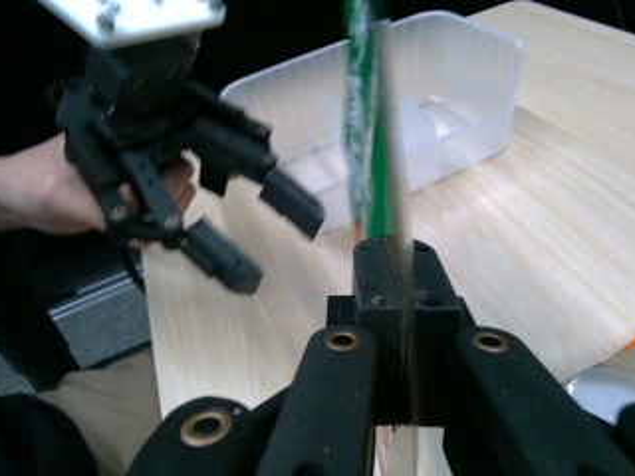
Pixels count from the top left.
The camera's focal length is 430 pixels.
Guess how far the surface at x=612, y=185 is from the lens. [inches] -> 13.0 inches
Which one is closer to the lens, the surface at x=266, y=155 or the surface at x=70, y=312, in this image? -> The surface at x=266, y=155
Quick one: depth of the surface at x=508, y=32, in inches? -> 22.1 inches
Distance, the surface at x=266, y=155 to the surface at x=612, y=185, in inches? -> 11.0 inches
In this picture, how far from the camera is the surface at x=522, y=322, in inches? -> 10.6 inches
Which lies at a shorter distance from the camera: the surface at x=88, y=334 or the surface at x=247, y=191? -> The surface at x=247, y=191
